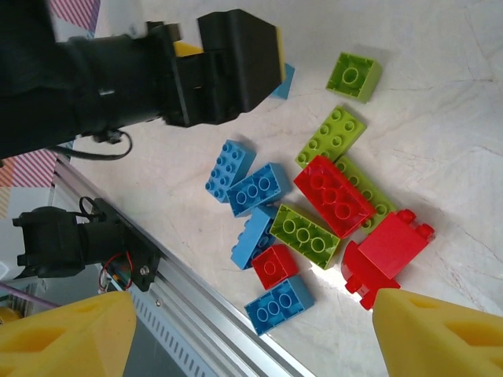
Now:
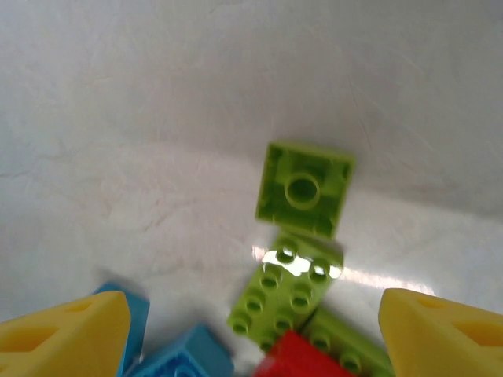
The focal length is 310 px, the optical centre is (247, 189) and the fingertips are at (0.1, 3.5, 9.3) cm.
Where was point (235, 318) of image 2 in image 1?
[300, 154]
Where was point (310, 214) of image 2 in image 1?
[351, 86]
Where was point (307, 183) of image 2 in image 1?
[353, 71]
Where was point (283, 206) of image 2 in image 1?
[340, 83]
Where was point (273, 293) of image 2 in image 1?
[324, 139]
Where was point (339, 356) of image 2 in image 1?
[349, 176]
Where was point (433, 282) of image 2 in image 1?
[410, 143]
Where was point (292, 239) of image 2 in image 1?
[341, 108]
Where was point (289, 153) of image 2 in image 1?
[349, 56]
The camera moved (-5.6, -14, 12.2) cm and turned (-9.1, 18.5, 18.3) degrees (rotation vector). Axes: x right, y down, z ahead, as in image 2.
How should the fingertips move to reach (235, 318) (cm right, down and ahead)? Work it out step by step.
Same point in image 1: (300, 154)
Lens distortion: small
Corrected for the turn = (300, 154) rotated by (9.1, -18.5, -18.3) degrees = (178, 104)
Shift in y = 104 - 318 = -214 px
Pixels from centre = 104 - 189 = -85 px
Depth = (focal length × move down - pixels from centre × move ahead) / shift = (310 × (-14) - (-85) × 12.2) / (-214) = (-4340 - (-1037)) / (-214) = -3303 / (-214) = 15.4 cm
Right of the camera = (x - centre x) × depth / focal length = (235 - 247) × 15.4 / 310 = -0.6 cm
Down from the camera = (y - centre y) × depth / focal length = (318 - 189) × 15.4 / 310 = 6.4 cm
Offset = (right, down, depth) - fingertips = (-0.6, 6.4, 15.4) - (0.1, 3.5, 9.3) = (-0.7, 2.9, 6.1) cm
Would closing now pinch that exact spot? no
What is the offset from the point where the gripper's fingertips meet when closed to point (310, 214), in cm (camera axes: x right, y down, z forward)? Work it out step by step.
Same point in image 1: (351, 86)
Lens distortion: small
Corrected for the turn = (351, 86) rotated by (9.1, -18.5, -18.3) degrees = (206, 20)
Shift in y = 20 - 214 = -194 px
Pixels from centre = 20 - 189 = -169 px
Depth = (focal length × move down - pixels from centre × move ahead) / shift = (310 × (-14) - (-169) × 12.2) / (-194) = (-4340 - (-2061.8)) / (-194) = -2278.2 / (-194) = 11.7 cm
Right of the camera = (x - centre x) × depth / focal length = (310 - 247) × 11.7 / 310 = 2.4 cm
Down from the camera = (y - centre y) × depth / focal length = (214 - 189) × 11.7 / 310 = 0.9 cm
Offset = (right, down, depth) - fingertips = (2.4, 0.9, 11.7) - (0.1, 3.5, 9.3) = (2.3, -2.6, 2.4) cm
Would closing now pinch that exact spot? no
